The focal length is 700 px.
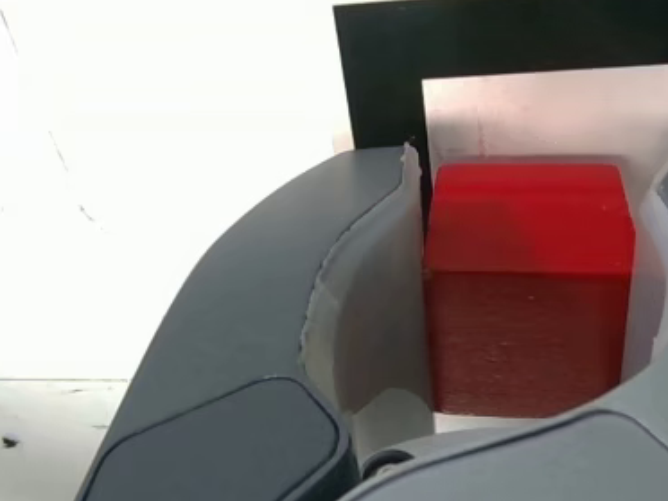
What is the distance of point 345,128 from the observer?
170 millimetres

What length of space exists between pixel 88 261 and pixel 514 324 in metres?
0.130

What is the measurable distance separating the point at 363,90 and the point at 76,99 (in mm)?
72

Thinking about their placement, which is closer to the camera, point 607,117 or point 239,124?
point 607,117

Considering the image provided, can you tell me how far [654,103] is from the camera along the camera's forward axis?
15.1 cm

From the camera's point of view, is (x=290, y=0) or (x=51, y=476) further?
(x=51, y=476)

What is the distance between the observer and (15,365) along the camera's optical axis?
9.36 inches

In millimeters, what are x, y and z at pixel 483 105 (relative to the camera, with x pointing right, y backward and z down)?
(35, -159, -34)

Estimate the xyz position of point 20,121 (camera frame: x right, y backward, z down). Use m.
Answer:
(-0.079, -0.187, -0.033)

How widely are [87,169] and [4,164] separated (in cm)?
2.3

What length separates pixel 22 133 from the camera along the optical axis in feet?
0.620

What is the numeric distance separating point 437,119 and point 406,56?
0.055 feet

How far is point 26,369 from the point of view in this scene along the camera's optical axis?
238 millimetres

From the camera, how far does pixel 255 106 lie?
0.171 metres

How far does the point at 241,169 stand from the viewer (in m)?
0.182

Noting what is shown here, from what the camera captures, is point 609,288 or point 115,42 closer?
point 609,288

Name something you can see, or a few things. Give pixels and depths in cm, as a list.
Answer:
- red cube (528, 284): 12.4 cm

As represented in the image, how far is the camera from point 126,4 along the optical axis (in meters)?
0.164
